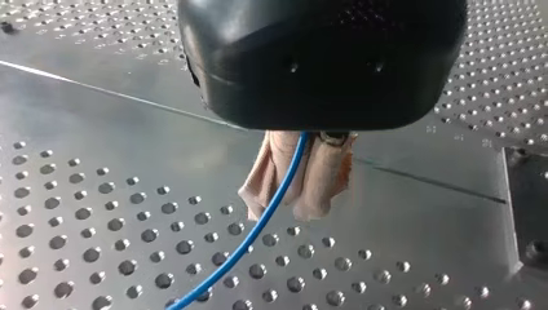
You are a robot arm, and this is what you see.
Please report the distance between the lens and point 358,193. Around 23.9 centimeters.
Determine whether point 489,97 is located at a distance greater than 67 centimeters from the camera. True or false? False
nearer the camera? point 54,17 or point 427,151 Point 427,151 is the nearer one.
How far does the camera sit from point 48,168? Point 48,168 sits about 23.4 centimeters away.
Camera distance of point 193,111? Looks like 28.3 centimeters.
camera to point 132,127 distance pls It's 26.6 centimeters away.
